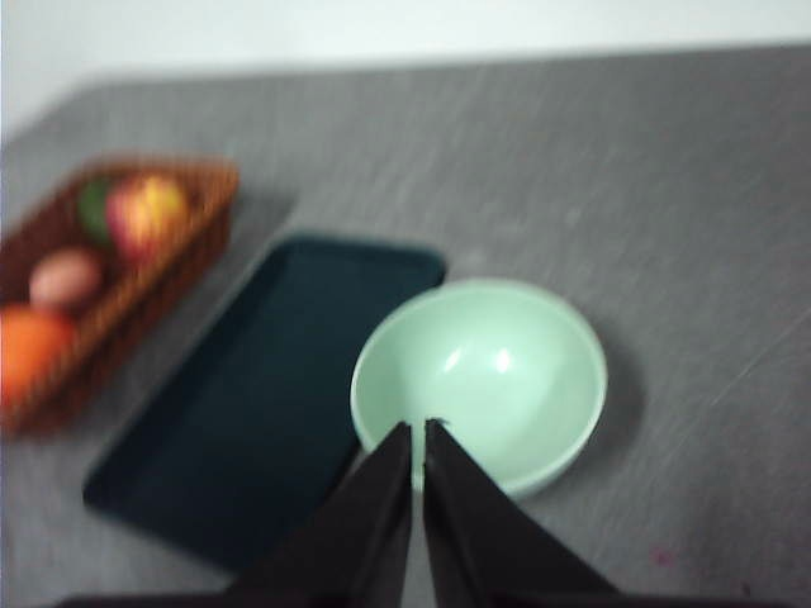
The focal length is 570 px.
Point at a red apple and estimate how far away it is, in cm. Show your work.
Position in the image: (147, 205)
Edge pixels: (114, 241), (174, 181)
Apparent span = sqrt((174 - 114)^2 + (241 - 181)^2) = 85 px
Physical span ≈ 7.9 cm
Depth = focal length * physical span / apparent span = 570 * 7.9 / 85 = 53.0 cm
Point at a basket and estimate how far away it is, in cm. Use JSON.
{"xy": [140, 294], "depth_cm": 43.2}
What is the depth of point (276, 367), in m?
0.419
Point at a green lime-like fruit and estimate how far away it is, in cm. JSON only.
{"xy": [91, 203], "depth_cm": 56.0}
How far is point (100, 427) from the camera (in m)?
0.421
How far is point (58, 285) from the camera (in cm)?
48.6
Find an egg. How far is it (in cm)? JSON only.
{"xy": [66, 279], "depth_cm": 49.0}
